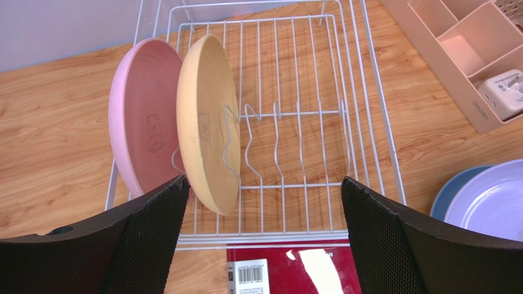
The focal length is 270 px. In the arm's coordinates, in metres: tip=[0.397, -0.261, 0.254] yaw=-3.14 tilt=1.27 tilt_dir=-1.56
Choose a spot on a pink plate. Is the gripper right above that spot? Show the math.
Pink plate: pixel (144, 132)
Spot straight below the gripper: (270, 228)
Gap right in the picture ≈ -0.134 m
Gap up in the picture ≈ 0.086 m
Picture right, in the arm's axes = (cos(yaw), sin(yaw)) = (cos(-3.14), sin(-3.14)) = (-1.000, -0.002)
Picture up, in the arm's axes = (-sin(yaw), cos(yaw)) = (0.002, -1.000)
Move = gap right × picture right + gap up × picture up = -0.134 × (-1.000, -0.002) + 0.086 × (0.002, -1.000) = (0.134, -0.086) m
Target = tip + move = (0.397, -0.261) + (0.134, -0.086) = (0.531, -0.347) m
Distance to move = √(0.134² + (-0.086)²) = 0.159 m
Lined up (within 0.02 m)? 0.159 ≥ 0.02, so no
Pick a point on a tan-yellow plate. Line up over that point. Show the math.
Tan-yellow plate: pixel (206, 128)
Spot straight below the gripper: (270, 228)
Gap right in the picture ≈ -0.075 m
Gap up in the picture ≈ 0.102 m
Picture right, in the arm's axes = (cos(yaw), sin(yaw)) = (cos(-3.14), sin(-3.14)) = (-1.000, -0.002)
Picture up, in the arm's axes = (-sin(yaw), cos(yaw)) = (0.002, -1.000)
Move = gap right × picture right + gap up × picture up = -0.075 × (-1.000, -0.002) + 0.102 × (0.002, -1.000) = (0.075, -0.102) m
Target = tip + move = (0.397, -0.261) + (0.075, -0.102) = (0.472, -0.363) m
Distance to move = √(0.075² + (-0.102)²) = 0.127 m
Lined up before moving (within 0.02 m)? 0.127 ≥ 0.02, so no
